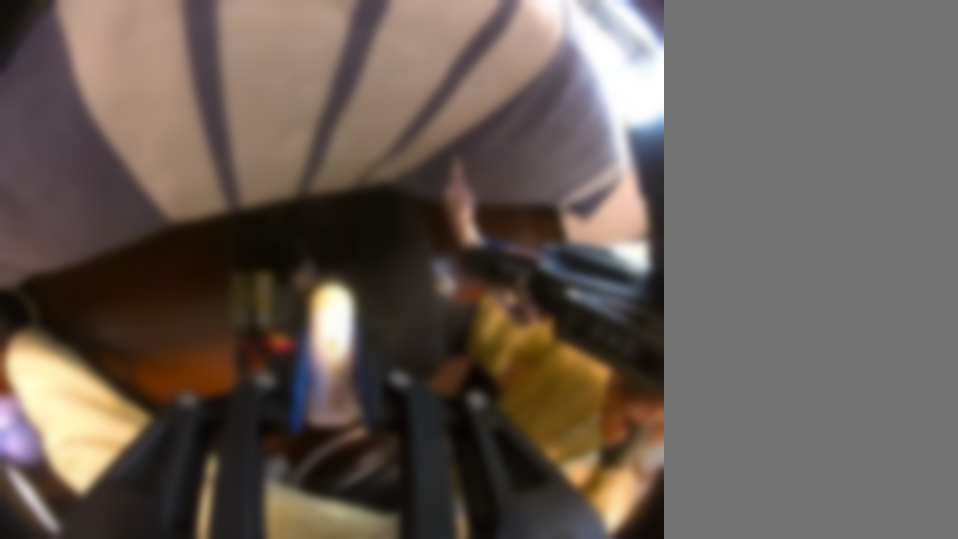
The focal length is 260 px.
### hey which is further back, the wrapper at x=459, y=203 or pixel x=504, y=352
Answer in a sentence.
The more distant is pixel x=504, y=352.

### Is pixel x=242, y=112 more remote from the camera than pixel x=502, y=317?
Nope.

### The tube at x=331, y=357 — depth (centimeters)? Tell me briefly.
10.0 centimeters.

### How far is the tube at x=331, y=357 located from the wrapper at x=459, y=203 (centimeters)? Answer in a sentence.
It's about 11.6 centimeters.

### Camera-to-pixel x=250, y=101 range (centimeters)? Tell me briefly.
Somewhere near 8.1 centimeters.

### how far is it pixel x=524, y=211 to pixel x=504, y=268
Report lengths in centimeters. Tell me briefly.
Close to 91.1 centimeters.

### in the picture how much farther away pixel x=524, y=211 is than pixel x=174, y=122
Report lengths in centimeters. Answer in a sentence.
Pixel x=524, y=211 sits 65.7 centimeters further back.

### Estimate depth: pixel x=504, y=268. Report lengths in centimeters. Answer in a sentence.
It's 10.3 centimeters away.

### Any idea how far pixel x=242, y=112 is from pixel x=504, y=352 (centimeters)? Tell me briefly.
Approximately 34.5 centimeters.

